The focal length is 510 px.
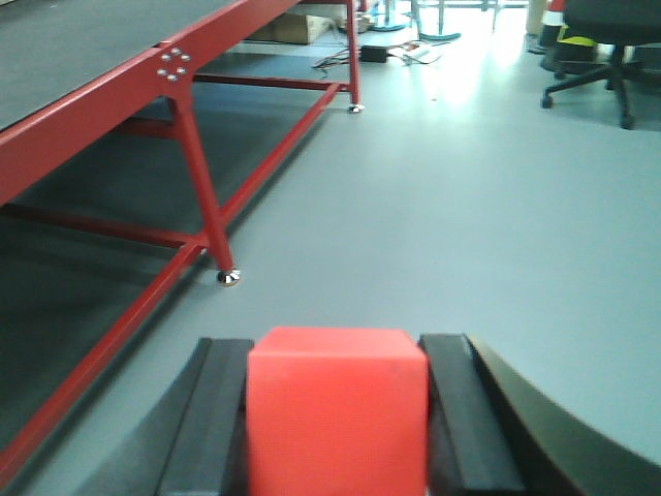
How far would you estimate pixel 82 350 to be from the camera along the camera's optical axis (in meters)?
1.472

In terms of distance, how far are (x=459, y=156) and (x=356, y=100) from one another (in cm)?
67.7

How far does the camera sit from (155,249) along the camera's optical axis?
1.837 metres

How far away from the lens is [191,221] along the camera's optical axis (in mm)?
1962

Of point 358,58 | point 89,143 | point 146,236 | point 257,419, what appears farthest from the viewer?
point 358,58

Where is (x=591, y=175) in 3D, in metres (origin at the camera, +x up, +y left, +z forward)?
(0.202, -0.996, 1.964)

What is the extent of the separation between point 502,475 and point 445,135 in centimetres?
234.5

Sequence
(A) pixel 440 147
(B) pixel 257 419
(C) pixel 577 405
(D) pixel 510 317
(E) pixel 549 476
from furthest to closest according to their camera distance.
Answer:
1. (A) pixel 440 147
2. (D) pixel 510 317
3. (C) pixel 577 405
4. (B) pixel 257 419
5. (E) pixel 549 476

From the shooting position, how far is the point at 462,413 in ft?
0.296

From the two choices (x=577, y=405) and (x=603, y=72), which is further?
(x=603, y=72)

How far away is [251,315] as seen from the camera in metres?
1.545

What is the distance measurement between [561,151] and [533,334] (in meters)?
1.031

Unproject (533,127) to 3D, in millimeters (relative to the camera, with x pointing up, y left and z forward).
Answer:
(451, -912, 2306)

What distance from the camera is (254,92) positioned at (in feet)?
9.687

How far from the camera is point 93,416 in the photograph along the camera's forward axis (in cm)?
131.6

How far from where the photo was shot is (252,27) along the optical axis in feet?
5.001

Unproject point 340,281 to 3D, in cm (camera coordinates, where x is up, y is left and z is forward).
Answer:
(-17.1, -3.1, 162.6)

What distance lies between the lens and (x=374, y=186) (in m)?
2.050

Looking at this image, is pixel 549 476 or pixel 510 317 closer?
pixel 549 476

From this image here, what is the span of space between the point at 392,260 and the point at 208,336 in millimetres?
631

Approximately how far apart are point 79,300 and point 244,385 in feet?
5.752

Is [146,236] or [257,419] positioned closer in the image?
[257,419]

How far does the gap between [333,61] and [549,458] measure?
3.320 metres
